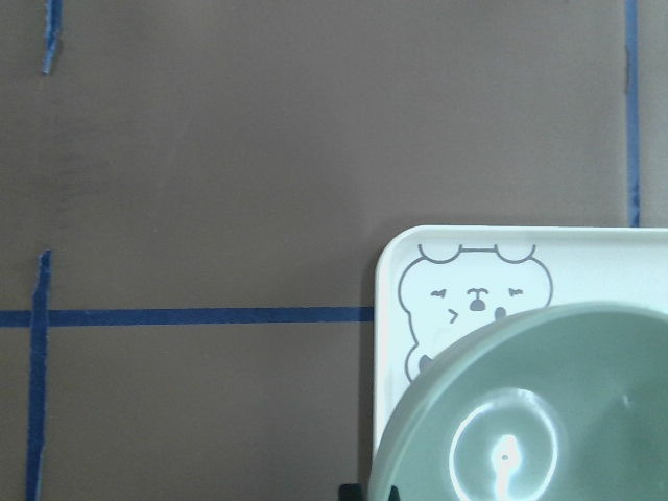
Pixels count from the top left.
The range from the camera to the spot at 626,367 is 19cm.
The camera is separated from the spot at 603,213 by 35cm.
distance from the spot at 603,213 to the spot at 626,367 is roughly 19cm
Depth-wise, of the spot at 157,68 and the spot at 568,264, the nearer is the spot at 157,68.
